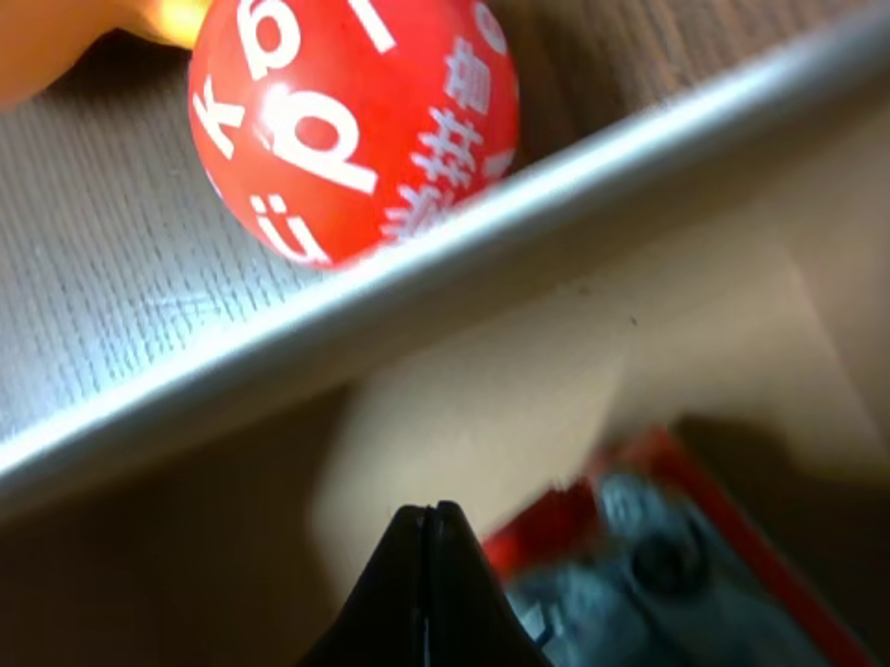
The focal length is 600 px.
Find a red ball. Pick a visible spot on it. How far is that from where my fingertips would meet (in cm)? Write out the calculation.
Where the fingertips would meet: at (423, 551), depth ≈ 9.5 cm
Red ball: at (353, 91), depth ≈ 9.2 cm
Forward = object depth - fingertip depth = 9.2 - 9.5 = -0.3 cm
Right of the fingertips ≈ -1.1 cm
Down from the fingertips ≈ -7.1 cm
Total distance = sqrt(forward^2 + right^2 + down^2) = sqrt((-0.3)^2 + (-1.1)^2 + (-7.1)^2) = 7.2 cm
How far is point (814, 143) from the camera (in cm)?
13.4
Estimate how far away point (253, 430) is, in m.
0.160
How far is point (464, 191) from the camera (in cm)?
10.5
